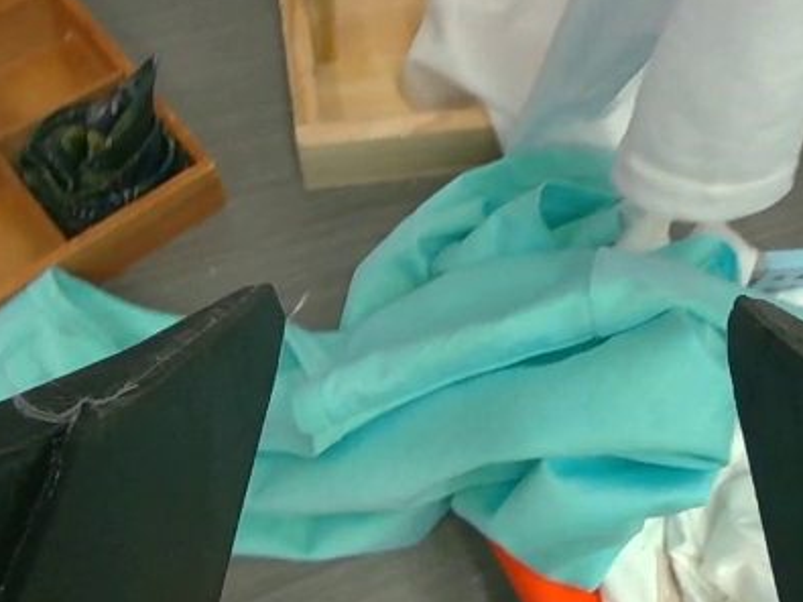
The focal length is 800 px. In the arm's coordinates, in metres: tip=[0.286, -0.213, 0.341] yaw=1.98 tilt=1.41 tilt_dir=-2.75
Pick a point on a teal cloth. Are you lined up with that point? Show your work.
Teal cloth: at (474, 379)
Going straight down, the gripper lands at: (414, 551)
Gap right in the image ≈ 0.015 m
Gap up in the image ≈ 0.050 m
Image right, in the arm's axes = (cos(yaw), sin(yaw)) = (cos(1.98), sin(1.98)) = (-0.398, 0.917)
Image up, in the arm's axes = (-sin(yaw), cos(yaw)) = (-0.917, -0.398)
Move = gap right · image right + gap up · image up = 0.015 · (-0.398, 0.917) + 0.050 · (-0.917, -0.398) = (-0.052, -0.006) m
New position = tip + move = (0.286, -0.213) + (-0.052, -0.006) = (0.234, -0.219) m
Length of the move = √((-0.052)² + (-0.006)²) = 0.052 m
Lined up (within 0.02 m)? 0.052 ≥ 0.02, so no
